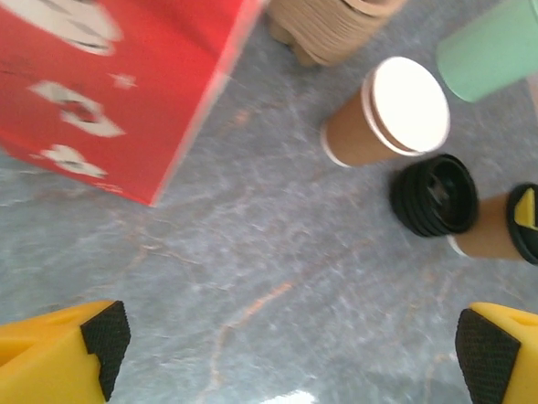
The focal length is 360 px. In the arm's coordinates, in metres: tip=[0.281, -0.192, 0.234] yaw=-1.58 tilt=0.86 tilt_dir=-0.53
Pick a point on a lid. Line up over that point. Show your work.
Lid: at (411, 102)
Going straight down, the gripper lands at: (154, 297)
Error right in the picture ≈ 0.187 m
Error up in the picture ≈ 0.163 m
Picture right, in the arm's axes = (cos(yaw), sin(yaw)) = (cos(-1.58), sin(-1.58)) = (-0.009, -1.000)
Picture up, in the arm's axes = (-sin(yaw), cos(yaw)) = (1.000, -0.009)
Move = error right * picture right + error up * picture up = 0.187 * (-0.009, -1.000) + 0.163 * (1.000, -0.009) = (0.161, -0.188) m
New position = tip + move = (0.281, -0.192) + (0.161, -0.188) = (0.442, -0.380) m
Distance to move = sqrt(0.161^2 + (-0.188)^2) = 0.248 m
Lined up before moving (within 0.02 m)? 0.248 >= 0.02, so no
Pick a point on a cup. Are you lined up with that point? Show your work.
Cup: at (396, 116)
Going straight down, the gripper lands at: (154, 297)
Error right in the picture ≈ 0.167 m
Error up in the picture ≈ 0.146 m
Picture right, in the arm's axes = (cos(yaw), sin(yaw)) = (cos(-1.58), sin(-1.58)) = (-0.009, -1.000)
Picture up, in the arm's axes = (-sin(yaw), cos(yaw)) = (1.000, -0.009)
Move = error right * picture right + error up * picture up = 0.167 * (-0.009, -1.000) + 0.146 * (1.000, -0.009) = (0.144, -0.168) m
New position = tip + move = (0.281, -0.192) + (0.144, -0.168) = (0.425, -0.360) m
Distance to move = sqrt(0.144^2 + (-0.168)^2) = 0.221 m
Lined up (within 0.02 m)? 0.221 >= 0.02, so no
